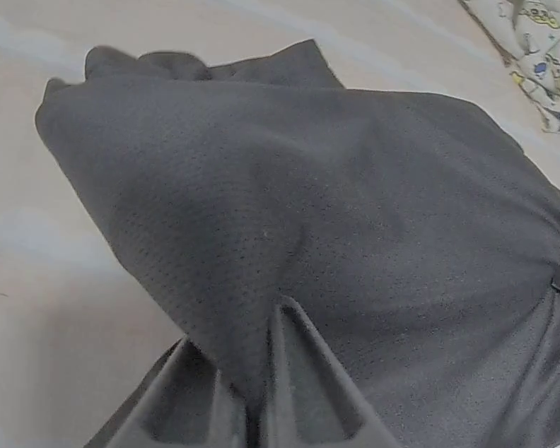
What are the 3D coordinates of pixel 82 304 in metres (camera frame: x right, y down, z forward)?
(-0.070, 0.032, 0.125)

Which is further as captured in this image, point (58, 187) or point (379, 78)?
point (379, 78)

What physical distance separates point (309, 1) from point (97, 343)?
0.754 ft

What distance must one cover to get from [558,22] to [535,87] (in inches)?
3.73

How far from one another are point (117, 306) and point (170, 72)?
11.0cm

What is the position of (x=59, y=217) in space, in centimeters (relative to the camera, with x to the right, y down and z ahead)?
(-8.2, 0.2, 12.5)

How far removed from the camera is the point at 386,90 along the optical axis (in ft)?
0.760

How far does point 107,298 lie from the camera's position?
0.428 feet

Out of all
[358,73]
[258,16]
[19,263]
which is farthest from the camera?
[358,73]

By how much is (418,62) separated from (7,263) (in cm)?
29.0

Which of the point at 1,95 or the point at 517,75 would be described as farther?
the point at 517,75

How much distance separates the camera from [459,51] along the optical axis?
0.300 m

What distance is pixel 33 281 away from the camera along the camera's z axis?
11.8 cm

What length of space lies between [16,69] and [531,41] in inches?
17.87

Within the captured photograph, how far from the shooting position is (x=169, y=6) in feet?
0.536

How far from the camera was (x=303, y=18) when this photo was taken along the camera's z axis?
20.9 cm

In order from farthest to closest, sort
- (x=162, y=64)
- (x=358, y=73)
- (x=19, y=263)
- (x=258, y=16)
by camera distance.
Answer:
1. (x=358, y=73)
2. (x=258, y=16)
3. (x=162, y=64)
4. (x=19, y=263)

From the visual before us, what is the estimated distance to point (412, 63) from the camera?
255mm

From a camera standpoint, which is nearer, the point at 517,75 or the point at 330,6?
the point at 330,6

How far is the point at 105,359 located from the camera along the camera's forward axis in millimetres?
126

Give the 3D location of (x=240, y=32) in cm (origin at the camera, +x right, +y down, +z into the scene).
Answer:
(-2.1, -10.4, 18.3)

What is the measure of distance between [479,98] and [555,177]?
13.8 cm

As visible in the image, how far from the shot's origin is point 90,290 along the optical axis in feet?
0.419
